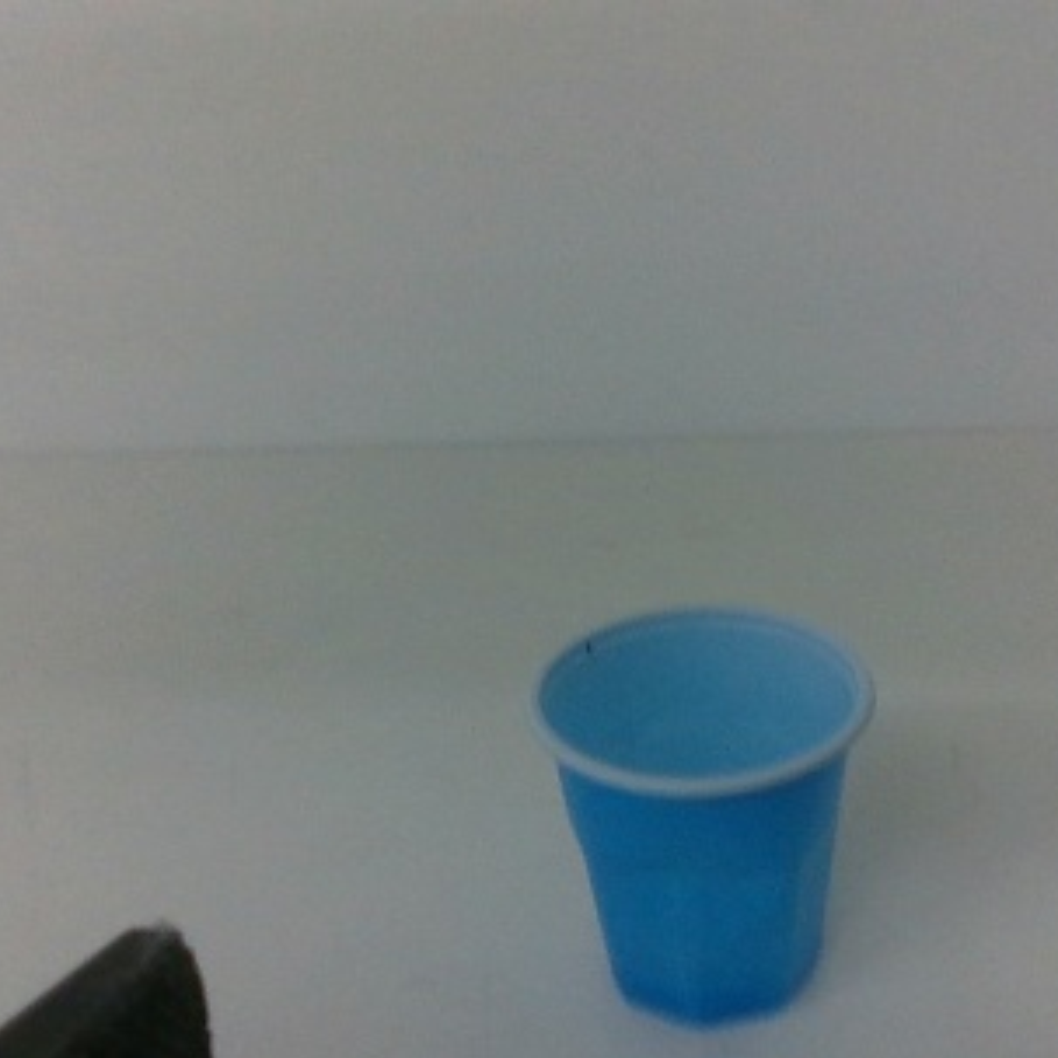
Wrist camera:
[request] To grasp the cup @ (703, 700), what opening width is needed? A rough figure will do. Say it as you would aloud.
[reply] Fifty-nine millimetres.
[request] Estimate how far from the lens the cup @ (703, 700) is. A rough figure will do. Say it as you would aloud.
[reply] Three hundred fifty-four millimetres.
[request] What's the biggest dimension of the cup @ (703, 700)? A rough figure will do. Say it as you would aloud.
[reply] Eighty-nine millimetres.
